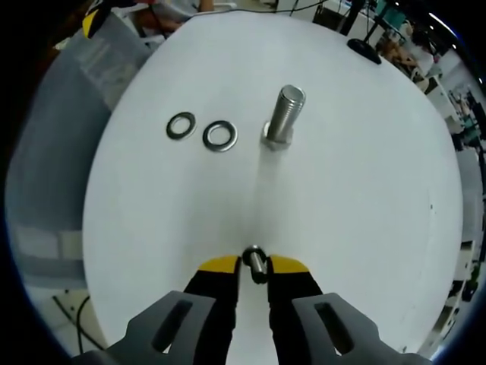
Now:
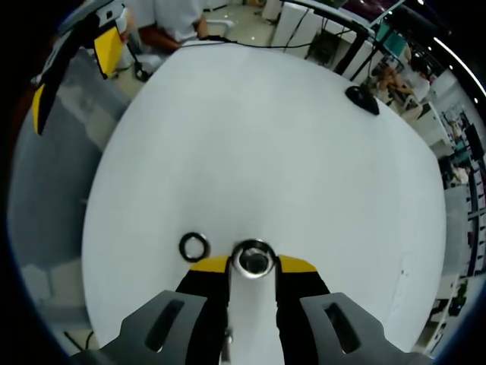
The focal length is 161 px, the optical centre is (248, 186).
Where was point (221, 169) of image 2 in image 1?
[249, 78]
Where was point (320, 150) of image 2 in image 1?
[333, 75]
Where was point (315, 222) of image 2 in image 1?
[342, 123]
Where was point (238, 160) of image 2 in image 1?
[263, 73]
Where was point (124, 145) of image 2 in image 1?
[151, 77]
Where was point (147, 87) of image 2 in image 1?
[170, 42]
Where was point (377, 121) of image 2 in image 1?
[381, 70]
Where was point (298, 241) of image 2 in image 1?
[330, 136]
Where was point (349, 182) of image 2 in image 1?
[365, 101]
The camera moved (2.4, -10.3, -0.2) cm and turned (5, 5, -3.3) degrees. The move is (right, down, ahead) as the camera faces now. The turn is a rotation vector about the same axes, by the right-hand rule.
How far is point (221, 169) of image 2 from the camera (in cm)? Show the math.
Match in image 1: (249, 78)
Lens distortion: too large to triangulate
Depth ≈ 18.7 cm
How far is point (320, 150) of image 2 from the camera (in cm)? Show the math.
Match in image 1: (333, 75)
Lens distortion: too large to triangulate
Depth ≈ 21.7 cm
